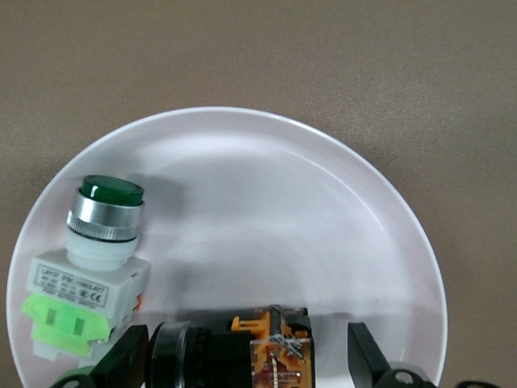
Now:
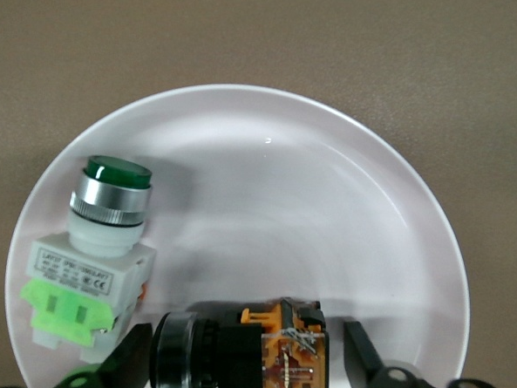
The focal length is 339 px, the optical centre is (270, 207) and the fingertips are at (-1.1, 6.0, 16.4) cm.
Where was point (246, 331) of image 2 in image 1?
[235, 339]
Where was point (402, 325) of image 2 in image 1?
[386, 328]
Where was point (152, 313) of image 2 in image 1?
[147, 321]
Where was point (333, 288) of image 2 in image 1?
[319, 294]
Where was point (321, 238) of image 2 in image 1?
[306, 247]
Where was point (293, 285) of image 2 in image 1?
[282, 292]
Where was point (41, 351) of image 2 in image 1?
[41, 363]
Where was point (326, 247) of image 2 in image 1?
[312, 255]
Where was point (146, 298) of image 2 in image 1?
[141, 309]
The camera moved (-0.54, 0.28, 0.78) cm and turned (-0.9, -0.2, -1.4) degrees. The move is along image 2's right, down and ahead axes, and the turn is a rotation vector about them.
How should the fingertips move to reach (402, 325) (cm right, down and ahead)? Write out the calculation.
In image 1: (386, 328)
Lens distortion: small
Corrected for the turn = (386, 328) rotated by (0.9, 0.2, 1.4) degrees = (384, 325)
Parallax in x = 384 - 402 = -18 px
Pixels from centre = 384 - 270 = 114 px
Depth = (focal length * move right - pixels from centre * move ahead) / parallax = (339 * (-0.54) - 114 * 0.78) / (-18) = (-183.06 - 88.92) / (-18) = -271.98 / (-18) = 15.1 cm
Right of the camera = (x - centre x) * depth / focal length = (402 - 270) * 15.1 / 339 = 5.9 cm
Down from the camera = (y - centre y) * depth / focal length = (325 - 207) * 15.1 / 339 = 5.3 cm
Offset = (right, down, depth) - fingertips = (5.9, 5.3, 15.1) - (-1.1, 6.0, 16.4) = (7.0, -0.7, -1.3) cm
Would the fingertips close on that exact spot? no
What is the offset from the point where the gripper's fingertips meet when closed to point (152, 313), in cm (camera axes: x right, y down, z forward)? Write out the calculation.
In image 1: (147, 321)
Lens distortion: small
Corrected for the turn = (147, 321) rotated by (0.9, 0.2, 1.4) degrees = (146, 312)
Parallax in x = 146 - 152 = -6 px, too small to triangulate
Estimated depth ≈ 15.7 cm
Right of the camera = (x - centre x) * depth / focal length = (152 - 270) * 15.7 / 339 = -5.5 cm
Down from the camera = (y - centre y) * depth / focal length = (313 - 207) * 15.7 / 339 = 4.9 cm
Offset = (right, down, depth) - fingertips = (-5.5, 4.9, 15.7) - (-1.1, 6.0, 16.4) = (-4.4, -1.1, -0.7) cm
Would the fingertips close on that exact spot? maybe
